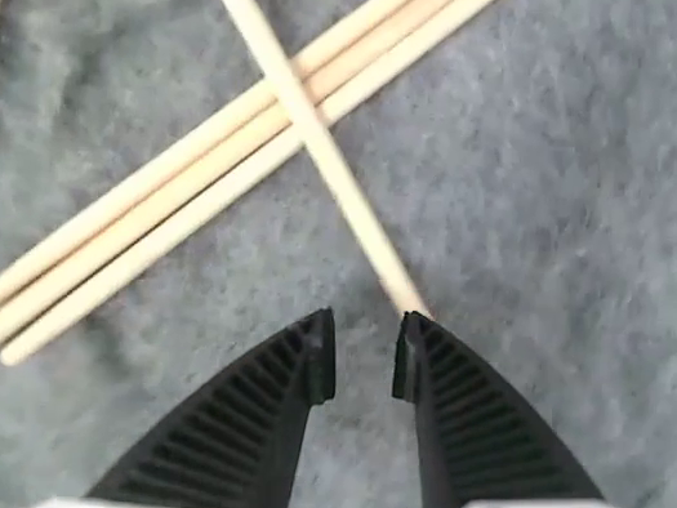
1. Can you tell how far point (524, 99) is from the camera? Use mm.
~144 mm
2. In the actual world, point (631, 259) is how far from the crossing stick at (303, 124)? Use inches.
~4 in
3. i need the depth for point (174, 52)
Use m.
~0.13 m
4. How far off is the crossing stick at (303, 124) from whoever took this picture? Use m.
~0.13 m
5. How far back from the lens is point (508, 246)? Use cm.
~15 cm
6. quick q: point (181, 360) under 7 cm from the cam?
no
